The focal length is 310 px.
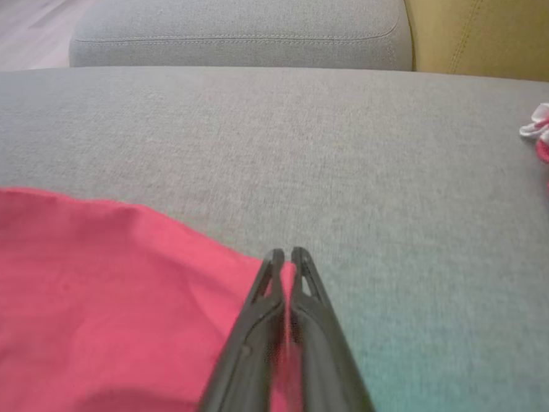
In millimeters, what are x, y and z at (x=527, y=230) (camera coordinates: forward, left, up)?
(159, -139, -13)

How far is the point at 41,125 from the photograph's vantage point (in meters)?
0.256

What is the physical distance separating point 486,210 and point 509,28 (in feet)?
0.968

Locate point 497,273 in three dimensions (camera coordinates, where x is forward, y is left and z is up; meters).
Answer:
(0.145, -0.112, -0.033)

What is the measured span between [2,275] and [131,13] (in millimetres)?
487

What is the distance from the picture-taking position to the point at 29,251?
15.6cm

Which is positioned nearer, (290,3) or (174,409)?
(174,409)

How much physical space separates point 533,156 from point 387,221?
0.401ft

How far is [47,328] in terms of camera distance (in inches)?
5.33

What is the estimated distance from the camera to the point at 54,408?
11.6cm

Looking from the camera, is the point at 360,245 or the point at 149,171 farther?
the point at 149,171

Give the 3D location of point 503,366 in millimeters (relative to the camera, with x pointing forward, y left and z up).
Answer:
(119, -98, -68)

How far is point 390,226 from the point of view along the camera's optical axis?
0.166 meters

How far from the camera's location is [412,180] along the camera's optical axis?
186mm

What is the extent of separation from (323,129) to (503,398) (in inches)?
7.26

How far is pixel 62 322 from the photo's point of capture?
0.137m

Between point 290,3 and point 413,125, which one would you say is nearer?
point 413,125

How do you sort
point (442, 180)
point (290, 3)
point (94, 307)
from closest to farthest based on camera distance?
point (94, 307), point (442, 180), point (290, 3)

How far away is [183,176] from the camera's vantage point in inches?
7.87

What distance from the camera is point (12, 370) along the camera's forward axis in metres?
0.127

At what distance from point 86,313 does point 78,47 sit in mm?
525

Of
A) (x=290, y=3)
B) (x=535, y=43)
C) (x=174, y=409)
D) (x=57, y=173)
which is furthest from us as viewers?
(x=290, y=3)

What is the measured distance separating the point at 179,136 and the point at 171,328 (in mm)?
146
